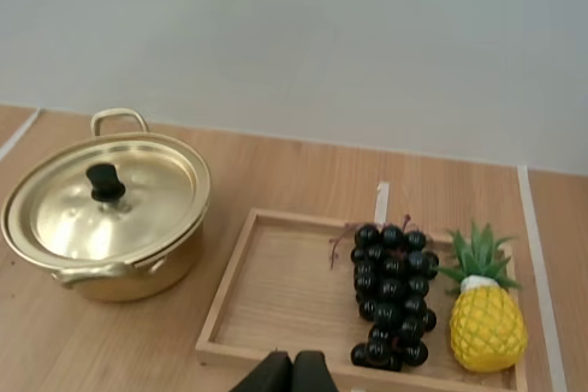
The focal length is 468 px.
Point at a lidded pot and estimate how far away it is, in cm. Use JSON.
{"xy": [105, 224], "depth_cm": 37.8}
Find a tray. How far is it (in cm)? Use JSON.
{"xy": [285, 296], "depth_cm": 42.0}
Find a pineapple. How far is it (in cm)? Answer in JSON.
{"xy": [487, 328], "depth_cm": 34.4}
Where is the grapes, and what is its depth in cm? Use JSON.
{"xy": [391, 296], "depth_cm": 37.0}
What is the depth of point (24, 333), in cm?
39.2
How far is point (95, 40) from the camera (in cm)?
51.1
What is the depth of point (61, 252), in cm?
36.5
